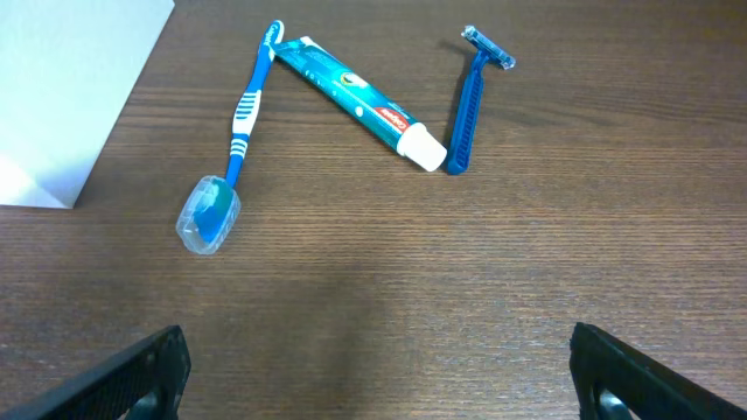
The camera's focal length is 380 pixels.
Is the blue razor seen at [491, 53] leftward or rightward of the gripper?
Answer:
right
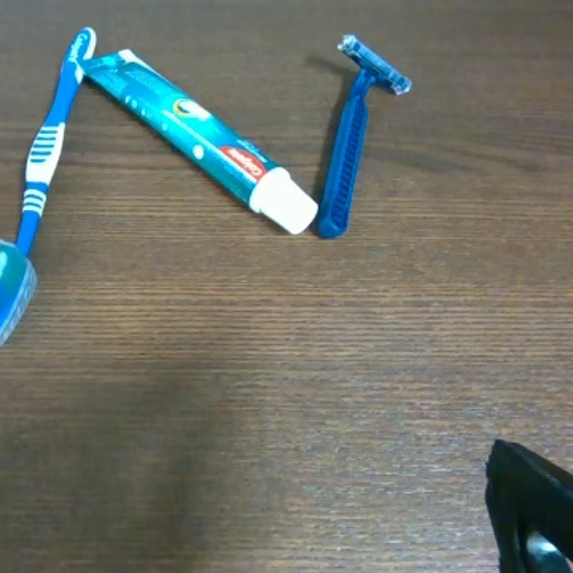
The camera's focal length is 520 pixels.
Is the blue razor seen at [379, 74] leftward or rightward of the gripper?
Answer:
right
